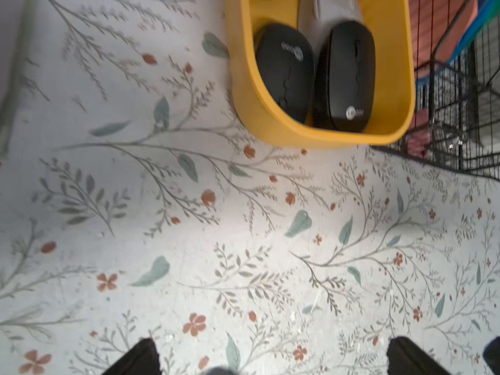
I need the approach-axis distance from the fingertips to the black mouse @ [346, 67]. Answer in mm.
171
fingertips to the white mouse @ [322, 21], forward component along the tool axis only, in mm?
192
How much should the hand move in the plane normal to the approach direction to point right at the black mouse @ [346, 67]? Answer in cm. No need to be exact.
6 to the right / 10 up
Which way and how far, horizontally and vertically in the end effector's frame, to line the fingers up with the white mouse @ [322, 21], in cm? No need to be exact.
4 to the right / 13 up
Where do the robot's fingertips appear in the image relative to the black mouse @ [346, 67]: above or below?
below
